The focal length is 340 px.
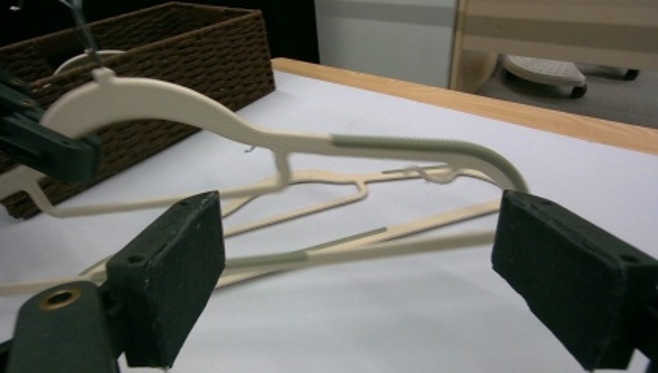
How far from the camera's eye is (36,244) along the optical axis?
32.5 centimetres

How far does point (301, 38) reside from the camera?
1468 millimetres

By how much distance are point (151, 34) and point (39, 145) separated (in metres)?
0.538

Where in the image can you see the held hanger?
[193, 117]

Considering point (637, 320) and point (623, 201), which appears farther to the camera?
point (623, 201)

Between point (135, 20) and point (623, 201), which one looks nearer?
point (623, 201)

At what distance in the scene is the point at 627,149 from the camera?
0.335 m

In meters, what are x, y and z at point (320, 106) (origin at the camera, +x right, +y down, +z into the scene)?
(-0.011, -0.115, 0.489)

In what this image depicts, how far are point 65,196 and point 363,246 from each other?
34.0 cm

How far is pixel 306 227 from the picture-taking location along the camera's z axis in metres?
0.303

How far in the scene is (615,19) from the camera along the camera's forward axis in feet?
3.456

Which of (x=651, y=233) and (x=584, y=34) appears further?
(x=584, y=34)

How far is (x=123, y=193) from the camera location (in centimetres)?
37.6

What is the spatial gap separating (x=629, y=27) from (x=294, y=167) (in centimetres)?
126.8

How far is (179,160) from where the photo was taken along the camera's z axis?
41.8cm

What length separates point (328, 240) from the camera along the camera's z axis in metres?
0.289

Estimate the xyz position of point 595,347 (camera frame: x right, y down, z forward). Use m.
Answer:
(0.054, 0.033, 0.068)

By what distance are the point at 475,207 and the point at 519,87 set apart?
173.4cm
